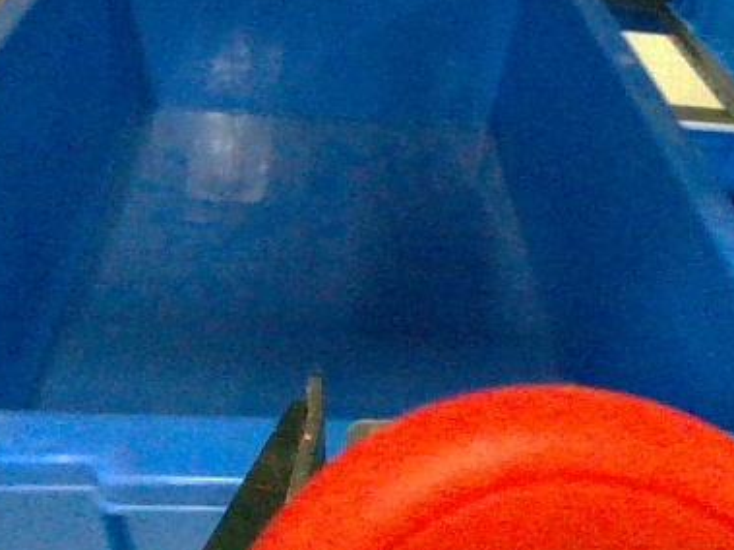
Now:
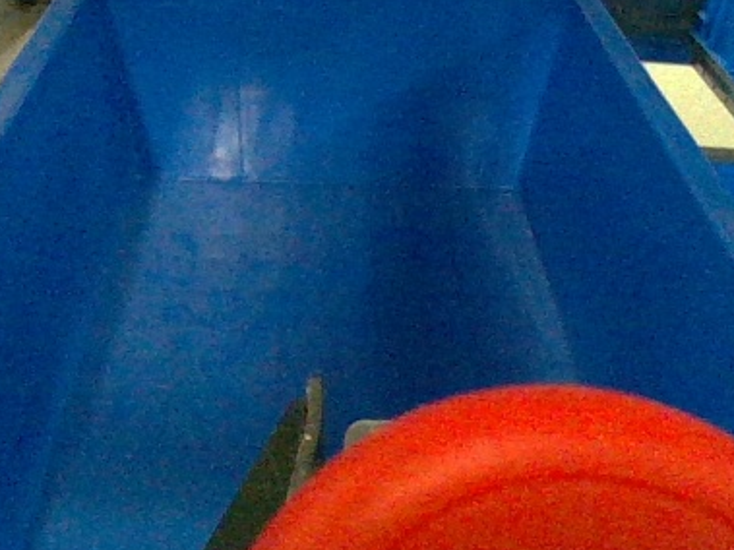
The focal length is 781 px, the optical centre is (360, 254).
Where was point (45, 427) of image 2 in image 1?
[47, 298]
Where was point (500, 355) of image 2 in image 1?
[464, 260]
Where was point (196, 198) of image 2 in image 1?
[189, 120]
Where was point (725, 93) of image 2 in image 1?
[694, 58]
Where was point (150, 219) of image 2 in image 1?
[146, 141]
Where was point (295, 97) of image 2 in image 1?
[282, 30]
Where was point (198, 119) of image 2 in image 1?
[192, 47]
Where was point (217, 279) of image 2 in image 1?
[207, 191]
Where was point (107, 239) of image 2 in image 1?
[106, 150]
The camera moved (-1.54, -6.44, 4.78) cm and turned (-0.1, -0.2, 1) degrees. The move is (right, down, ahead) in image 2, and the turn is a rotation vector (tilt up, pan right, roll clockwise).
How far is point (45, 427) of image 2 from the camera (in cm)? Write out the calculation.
Same point in image 1: (47, 298)
Lens distortion: small
With the camera's turn undone = (47, 298) rotated by (0.1, 0.2, -1) degrees = (51, 302)
Parallax in y = 302 - 427 = -125 px
Pixels from centre = 302 - 254 = 48 px
Depth = (focal length * move down - pixels from centre * move ahead) / parallax = (781 * (-6.44) - 48 * 4.78) / (-125) = (-5029.64 - 229.44) / (-125) = -5259.08 / (-125) = 42.1 cm
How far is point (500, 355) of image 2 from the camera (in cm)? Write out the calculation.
Same point in image 1: (464, 260)
Lens distortion: small
With the camera's turn undone = (464, 260) rotated by (0.1, 0.2, -1) degrees = (467, 257)
Parallax in y = 257 - 355 = -98 px
Pixels from centre = 257 - 254 = 3 px
Depth = (focal length * move down - pixels from centre * move ahead) / parallax = (781 * (-6.44) - 3 * 4.78) / (-98) = (-5029.64 - 14.34) / (-98) = -5043.98 / (-98) = 51.5 cm
